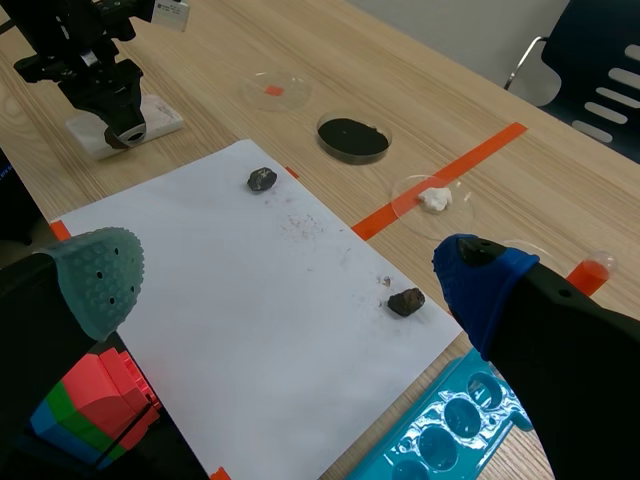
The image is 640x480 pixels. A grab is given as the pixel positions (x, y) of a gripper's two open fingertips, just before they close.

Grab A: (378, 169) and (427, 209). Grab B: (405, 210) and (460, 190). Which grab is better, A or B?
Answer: B

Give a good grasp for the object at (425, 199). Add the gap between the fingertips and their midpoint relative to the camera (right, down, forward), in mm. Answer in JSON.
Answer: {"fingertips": [[409, 181], [461, 223]], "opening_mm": 69, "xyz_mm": [110, -37, 399]}

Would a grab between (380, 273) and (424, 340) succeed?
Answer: Yes

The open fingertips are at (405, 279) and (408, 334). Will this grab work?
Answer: Yes

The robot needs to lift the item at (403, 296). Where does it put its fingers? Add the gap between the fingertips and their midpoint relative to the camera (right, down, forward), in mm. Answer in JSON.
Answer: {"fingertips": [[402, 285], [409, 327]], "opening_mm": 38, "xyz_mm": [64, 55, 317]}

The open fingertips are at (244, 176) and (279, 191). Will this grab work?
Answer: Yes

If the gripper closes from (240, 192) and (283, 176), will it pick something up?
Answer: Yes

